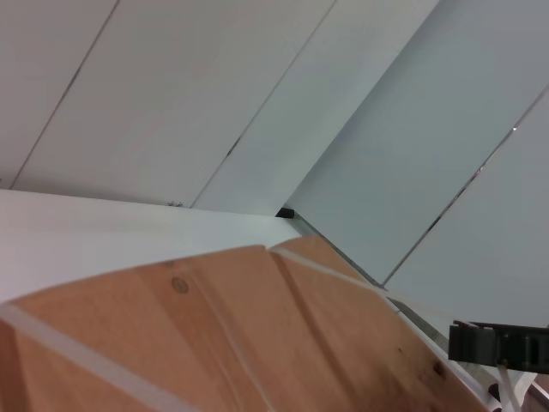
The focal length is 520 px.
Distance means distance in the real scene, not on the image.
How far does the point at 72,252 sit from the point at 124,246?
101 millimetres

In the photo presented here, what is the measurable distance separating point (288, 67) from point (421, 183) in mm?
475

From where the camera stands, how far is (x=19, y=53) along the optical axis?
23.83 inches

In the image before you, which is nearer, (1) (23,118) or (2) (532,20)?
(1) (23,118)

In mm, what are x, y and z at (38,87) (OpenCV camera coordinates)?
(-284, -149, 651)

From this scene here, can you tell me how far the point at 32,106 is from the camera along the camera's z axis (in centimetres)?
66.2

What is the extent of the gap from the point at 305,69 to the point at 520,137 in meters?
0.512

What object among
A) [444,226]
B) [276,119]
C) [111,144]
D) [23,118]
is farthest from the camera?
[444,226]

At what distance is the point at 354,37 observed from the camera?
1078mm

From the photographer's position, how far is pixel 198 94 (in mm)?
860

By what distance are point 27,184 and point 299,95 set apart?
0.562 metres

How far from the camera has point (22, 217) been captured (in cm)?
67.4

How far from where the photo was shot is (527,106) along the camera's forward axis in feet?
3.799

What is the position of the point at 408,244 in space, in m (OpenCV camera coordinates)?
(0.339, 0.087, 1.268)

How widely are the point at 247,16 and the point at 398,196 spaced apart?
64.0 cm

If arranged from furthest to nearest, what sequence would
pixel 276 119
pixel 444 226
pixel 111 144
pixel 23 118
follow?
pixel 444 226
pixel 276 119
pixel 111 144
pixel 23 118

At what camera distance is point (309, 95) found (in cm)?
110.2

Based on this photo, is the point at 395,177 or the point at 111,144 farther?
the point at 395,177

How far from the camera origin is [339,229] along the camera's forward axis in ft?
4.445

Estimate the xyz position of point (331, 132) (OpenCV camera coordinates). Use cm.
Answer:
(15.6, -18.8, 129.4)

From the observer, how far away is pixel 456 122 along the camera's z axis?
4.023 ft

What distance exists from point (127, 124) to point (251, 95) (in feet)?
0.852
